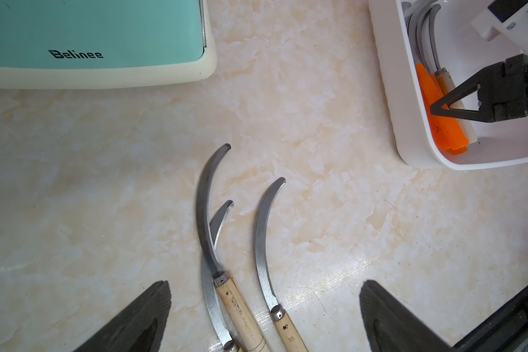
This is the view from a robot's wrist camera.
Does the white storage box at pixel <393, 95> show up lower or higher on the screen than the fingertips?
higher
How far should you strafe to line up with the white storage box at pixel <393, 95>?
21.3 cm right
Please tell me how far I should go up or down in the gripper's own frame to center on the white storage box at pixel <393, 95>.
4.6 cm up
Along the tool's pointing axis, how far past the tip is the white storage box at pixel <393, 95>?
29.2 cm
